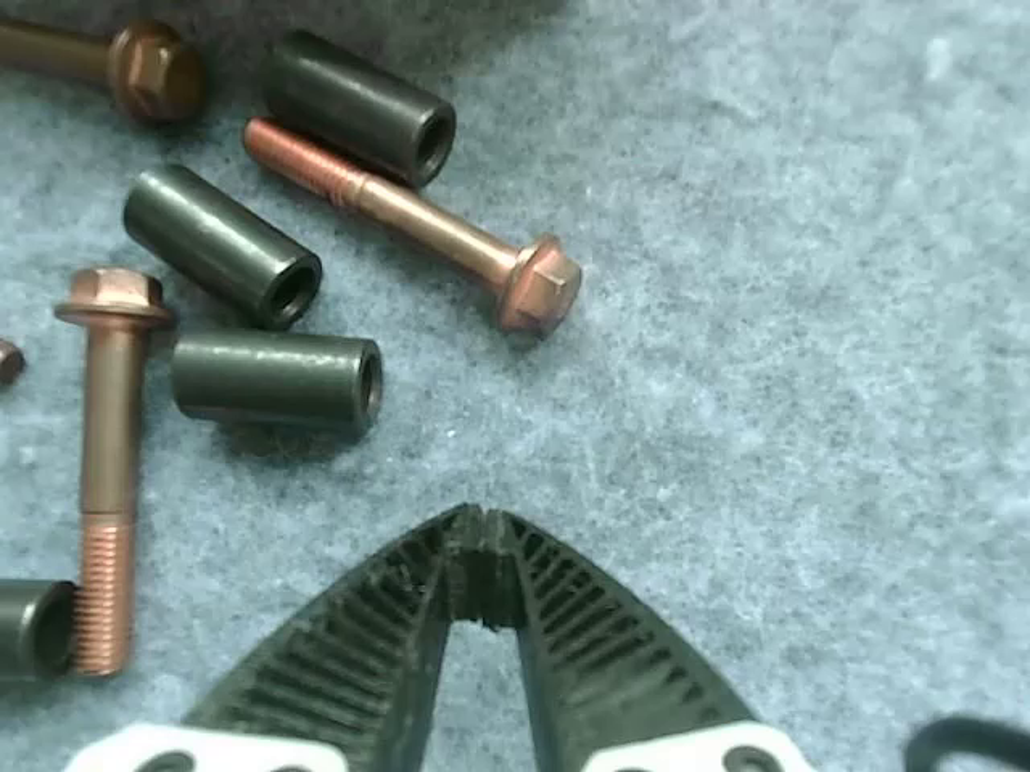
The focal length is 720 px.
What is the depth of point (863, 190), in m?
0.144
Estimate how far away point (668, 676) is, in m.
0.087
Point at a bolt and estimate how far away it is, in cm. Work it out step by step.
Pixel: (116, 301)
Edge pixels: (111, 269), (131, 613)
Apparent size = √((131 - 111)² + (613 - 269)²) = 345 px
Physical size ≈ 6.4 cm
Depth = focal length · physical size / apparent size = 720 · 6.4 / 345 = 13.4 cm
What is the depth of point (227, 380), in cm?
12.9
